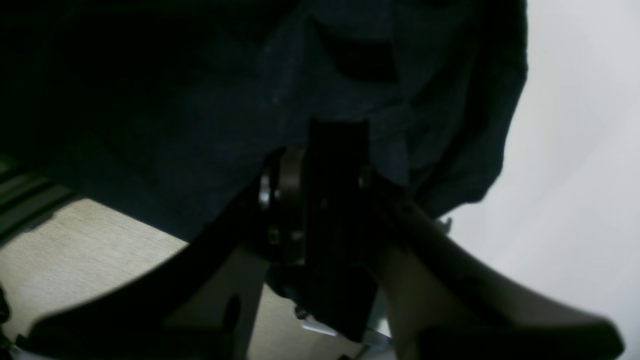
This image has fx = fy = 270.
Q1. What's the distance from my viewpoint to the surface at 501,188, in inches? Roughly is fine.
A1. About 8 in from the camera.

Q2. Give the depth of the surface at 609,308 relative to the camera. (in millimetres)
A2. The surface at 609,308 sits about 267 mm away.

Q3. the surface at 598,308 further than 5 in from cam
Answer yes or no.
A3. yes

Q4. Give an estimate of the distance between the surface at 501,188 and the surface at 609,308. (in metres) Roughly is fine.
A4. Approximately 0.20 m.

